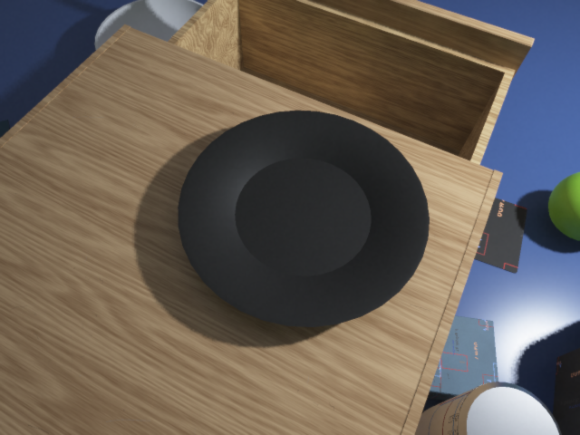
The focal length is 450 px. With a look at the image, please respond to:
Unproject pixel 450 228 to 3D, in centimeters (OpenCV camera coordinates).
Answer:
(10.7, 0.8, 30.1)

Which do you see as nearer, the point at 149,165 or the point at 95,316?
the point at 95,316

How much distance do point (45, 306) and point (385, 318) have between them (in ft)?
0.66

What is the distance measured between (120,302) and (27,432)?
79mm

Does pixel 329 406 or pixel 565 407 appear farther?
pixel 565 407

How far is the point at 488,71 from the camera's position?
43.7 centimetres

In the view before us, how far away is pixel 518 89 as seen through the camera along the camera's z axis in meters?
0.60

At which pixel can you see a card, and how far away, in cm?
(503,236), 48.9 cm

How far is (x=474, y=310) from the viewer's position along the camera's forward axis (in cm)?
44.7

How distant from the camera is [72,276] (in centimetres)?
27.7

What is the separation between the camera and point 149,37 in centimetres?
38.7

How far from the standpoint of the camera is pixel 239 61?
0.58 m

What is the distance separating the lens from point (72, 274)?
278 millimetres

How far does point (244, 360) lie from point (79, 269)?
11.8 centimetres

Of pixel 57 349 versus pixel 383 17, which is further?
pixel 383 17

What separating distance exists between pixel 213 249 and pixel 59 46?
1.660 ft

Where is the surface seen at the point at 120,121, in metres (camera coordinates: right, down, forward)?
(-0.128, -0.072, 0.340)

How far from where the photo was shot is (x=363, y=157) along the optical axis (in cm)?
31.6
